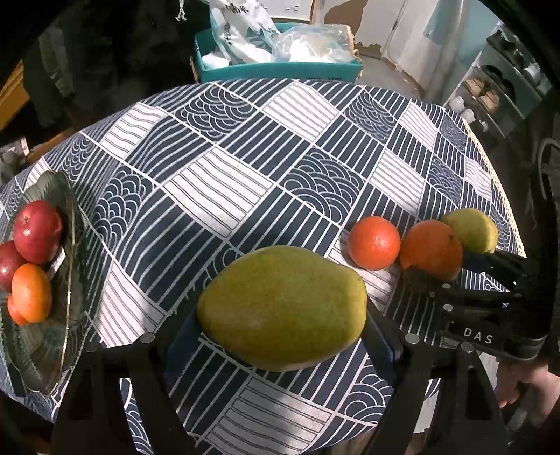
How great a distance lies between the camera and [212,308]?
0.086m

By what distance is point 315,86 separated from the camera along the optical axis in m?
0.229

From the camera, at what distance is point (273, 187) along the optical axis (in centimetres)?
19.4

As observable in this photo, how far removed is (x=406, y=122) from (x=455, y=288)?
0.273 metres

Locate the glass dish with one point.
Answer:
(70, 210)

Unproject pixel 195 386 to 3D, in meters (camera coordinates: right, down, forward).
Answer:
(-0.058, 0.106, 0.116)

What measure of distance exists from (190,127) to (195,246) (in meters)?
0.131

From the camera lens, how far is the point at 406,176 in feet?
0.760

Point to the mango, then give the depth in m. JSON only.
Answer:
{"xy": [282, 308], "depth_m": 0.080}

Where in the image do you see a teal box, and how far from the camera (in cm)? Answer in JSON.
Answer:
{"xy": [280, 72], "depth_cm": 31.9}

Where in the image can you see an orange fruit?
(32, 292)

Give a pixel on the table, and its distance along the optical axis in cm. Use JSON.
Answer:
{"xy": [224, 147], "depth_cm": 19.6}

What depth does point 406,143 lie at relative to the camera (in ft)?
0.818

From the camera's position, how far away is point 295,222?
187mm

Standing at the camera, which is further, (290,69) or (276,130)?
(290,69)

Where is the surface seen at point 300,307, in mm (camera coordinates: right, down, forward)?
(8, 28, 80)

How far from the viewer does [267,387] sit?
0.417ft

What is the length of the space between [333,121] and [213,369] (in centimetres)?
28.4

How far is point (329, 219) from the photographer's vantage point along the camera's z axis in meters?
0.195

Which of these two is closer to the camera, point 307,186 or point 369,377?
point 369,377

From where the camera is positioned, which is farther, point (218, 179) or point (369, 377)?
point (218, 179)

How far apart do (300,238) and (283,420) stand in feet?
0.493
